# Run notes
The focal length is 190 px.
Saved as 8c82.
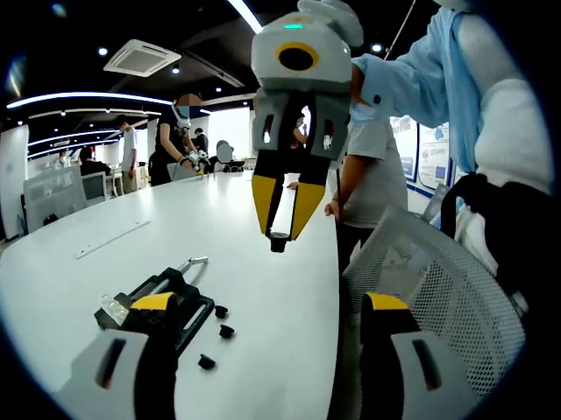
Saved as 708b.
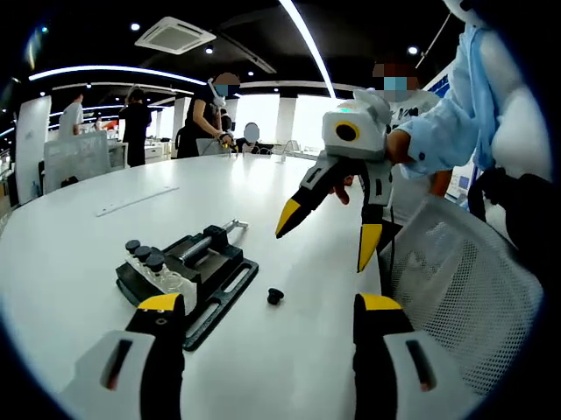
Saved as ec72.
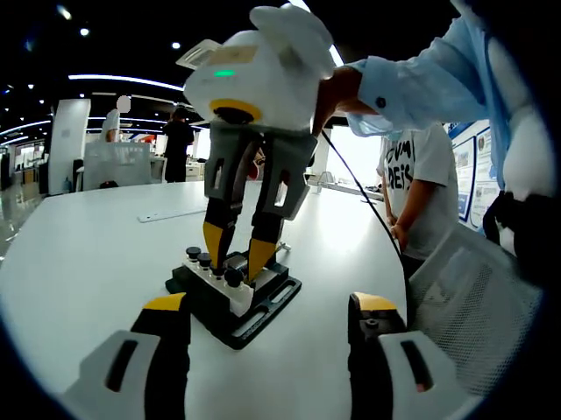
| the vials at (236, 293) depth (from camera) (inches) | 6.5 |
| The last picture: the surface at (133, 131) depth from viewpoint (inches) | 185.7 |
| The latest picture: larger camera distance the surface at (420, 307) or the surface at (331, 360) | surface at (420, 307) |
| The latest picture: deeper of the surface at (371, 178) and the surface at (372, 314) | surface at (371, 178) |
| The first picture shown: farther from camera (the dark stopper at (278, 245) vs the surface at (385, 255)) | surface at (385, 255) |
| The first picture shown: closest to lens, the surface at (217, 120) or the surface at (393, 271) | surface at (393, 271) |
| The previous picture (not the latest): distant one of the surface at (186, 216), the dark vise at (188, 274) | surface at (186, 216) |
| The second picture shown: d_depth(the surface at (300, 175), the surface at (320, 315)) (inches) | 30.6 |
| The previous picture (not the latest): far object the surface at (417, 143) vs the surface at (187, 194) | surface at (187, 194) |
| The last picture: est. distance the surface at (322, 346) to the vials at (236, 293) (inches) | 4.2 |
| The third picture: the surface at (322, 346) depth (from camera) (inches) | 6.1 |
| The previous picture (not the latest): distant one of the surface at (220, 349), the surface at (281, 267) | surface at (281, 267) |
